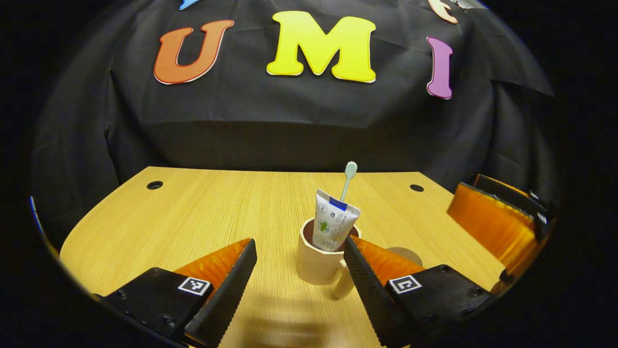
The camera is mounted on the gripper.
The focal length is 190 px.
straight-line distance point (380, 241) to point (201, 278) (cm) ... 30.7
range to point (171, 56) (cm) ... 33.8
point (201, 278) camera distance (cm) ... 7.3
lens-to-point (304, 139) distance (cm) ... 52.8
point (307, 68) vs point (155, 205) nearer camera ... point (155, 205)
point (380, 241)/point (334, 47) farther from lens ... point (334, 47)
